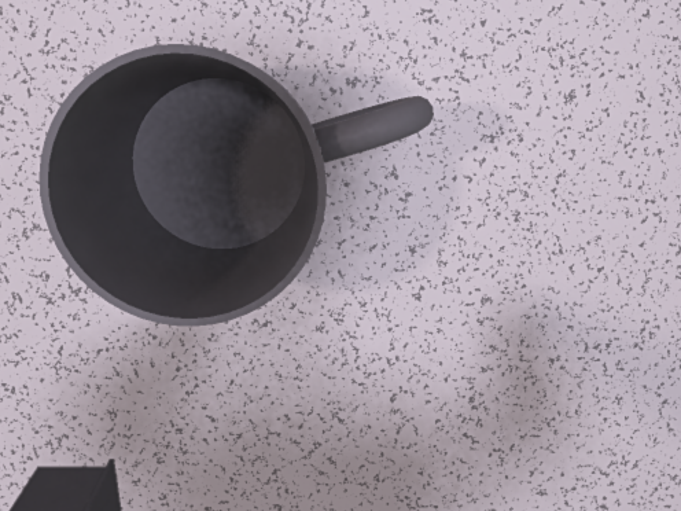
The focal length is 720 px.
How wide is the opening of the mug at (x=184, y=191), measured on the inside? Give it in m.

0.071 m.

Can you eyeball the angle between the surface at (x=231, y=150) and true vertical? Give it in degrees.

90°.

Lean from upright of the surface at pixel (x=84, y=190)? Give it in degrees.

2°.

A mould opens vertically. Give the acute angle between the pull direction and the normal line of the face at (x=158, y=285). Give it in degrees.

88°.

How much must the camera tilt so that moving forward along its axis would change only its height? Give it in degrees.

13°.

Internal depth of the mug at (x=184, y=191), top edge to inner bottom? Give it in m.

0.069 m.

